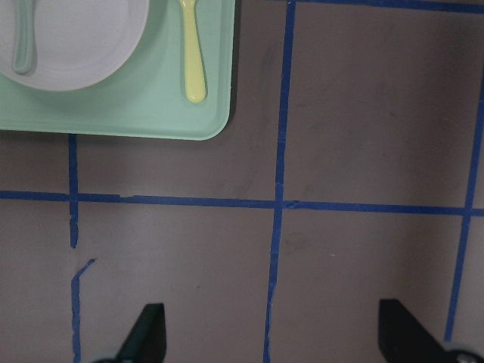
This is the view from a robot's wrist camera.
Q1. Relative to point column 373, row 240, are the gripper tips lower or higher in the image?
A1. Lower

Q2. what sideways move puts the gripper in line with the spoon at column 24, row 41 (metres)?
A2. Left 0.255 m

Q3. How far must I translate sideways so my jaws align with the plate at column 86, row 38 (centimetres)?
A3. Left 18.8 cm

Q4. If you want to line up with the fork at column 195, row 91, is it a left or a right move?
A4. Left

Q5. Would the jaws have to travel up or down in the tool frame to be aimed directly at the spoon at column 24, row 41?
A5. Up

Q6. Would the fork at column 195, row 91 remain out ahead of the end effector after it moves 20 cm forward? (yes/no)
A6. Yes

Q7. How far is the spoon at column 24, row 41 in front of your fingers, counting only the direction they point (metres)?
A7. 0.242 m

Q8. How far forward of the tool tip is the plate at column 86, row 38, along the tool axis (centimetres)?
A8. 24.5 cm

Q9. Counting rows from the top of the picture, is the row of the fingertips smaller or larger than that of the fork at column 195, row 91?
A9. Larger

